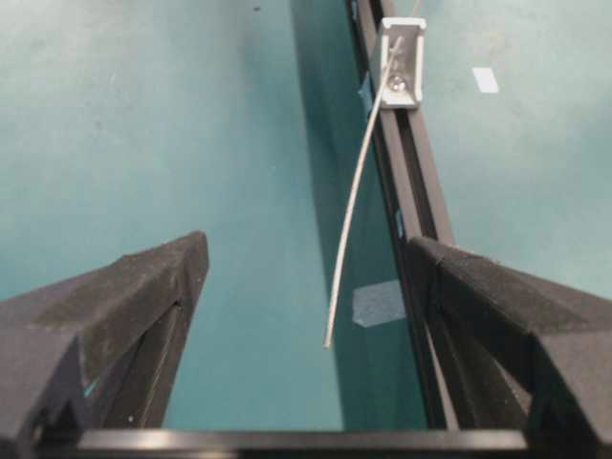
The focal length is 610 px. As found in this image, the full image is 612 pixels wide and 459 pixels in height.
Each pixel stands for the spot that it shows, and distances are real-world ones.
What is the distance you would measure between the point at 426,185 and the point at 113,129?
0.151 meters

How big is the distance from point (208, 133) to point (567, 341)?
0.759 ft

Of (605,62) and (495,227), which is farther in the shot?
(605,62)

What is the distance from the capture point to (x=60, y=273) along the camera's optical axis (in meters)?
0.254

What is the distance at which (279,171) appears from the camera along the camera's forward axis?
0.291 meters

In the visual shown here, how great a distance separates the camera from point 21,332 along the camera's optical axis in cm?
9.2

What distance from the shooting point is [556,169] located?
1.018 ft

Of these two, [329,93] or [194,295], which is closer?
[194,295]

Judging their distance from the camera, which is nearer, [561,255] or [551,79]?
[561,255]

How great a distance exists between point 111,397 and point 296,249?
0.498 ft

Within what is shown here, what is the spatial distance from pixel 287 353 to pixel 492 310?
0.475 feet

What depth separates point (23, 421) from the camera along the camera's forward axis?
86 millimetres

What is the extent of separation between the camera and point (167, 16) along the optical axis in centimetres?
33.5

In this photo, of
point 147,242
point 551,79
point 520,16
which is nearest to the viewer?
point 147,242

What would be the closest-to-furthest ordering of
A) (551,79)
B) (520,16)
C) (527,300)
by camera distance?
(527,300) → (551,79) → (520,16)

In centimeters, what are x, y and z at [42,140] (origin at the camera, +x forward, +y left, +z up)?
(28.5, 11.9, 4.0)

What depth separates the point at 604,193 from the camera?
305 millimetres

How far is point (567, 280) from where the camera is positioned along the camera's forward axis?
27.7 cm

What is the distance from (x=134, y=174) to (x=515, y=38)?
23.6 centimetres

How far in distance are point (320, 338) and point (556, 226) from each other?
130mm

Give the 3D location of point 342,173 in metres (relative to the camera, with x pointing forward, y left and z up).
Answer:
(0.294, -0.023, 0.025)

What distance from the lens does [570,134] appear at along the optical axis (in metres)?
0.324

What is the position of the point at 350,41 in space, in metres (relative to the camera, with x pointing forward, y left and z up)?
(0.340, -0.031, 0.103)
